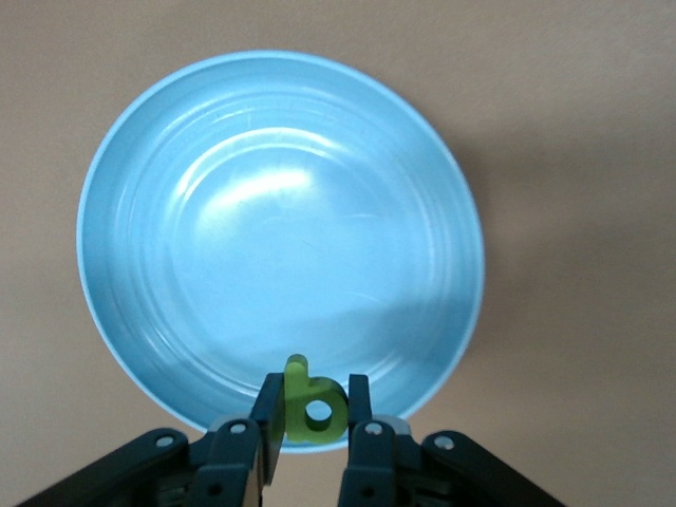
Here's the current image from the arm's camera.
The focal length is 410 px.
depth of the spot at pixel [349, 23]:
18.9 centimeters
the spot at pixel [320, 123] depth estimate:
19.5 centimeters
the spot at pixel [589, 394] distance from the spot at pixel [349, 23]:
22.8 centimeters
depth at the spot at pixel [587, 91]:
18.5 centimeters
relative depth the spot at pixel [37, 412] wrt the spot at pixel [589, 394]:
4.4 centimeters
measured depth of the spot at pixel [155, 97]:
18.3 centimeters
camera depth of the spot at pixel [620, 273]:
20.3 centimeters
